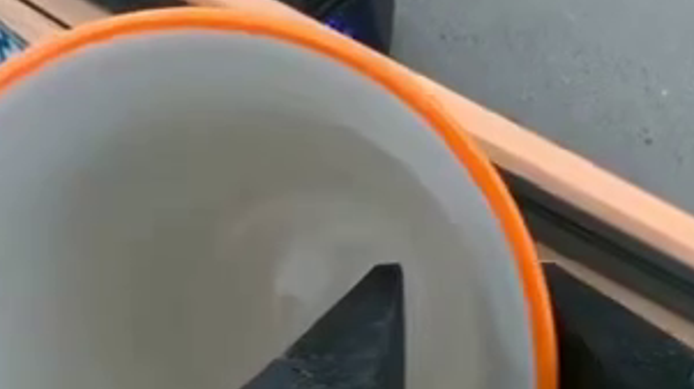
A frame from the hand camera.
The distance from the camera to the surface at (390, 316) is 8.7 centimeters.
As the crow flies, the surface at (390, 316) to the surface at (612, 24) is 112.5 centimeters.
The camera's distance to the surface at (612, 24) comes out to 110.2 centimeters.
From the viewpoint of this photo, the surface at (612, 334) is 7.9 centimeters away.
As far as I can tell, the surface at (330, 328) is 8.3 centimeters from the camera.
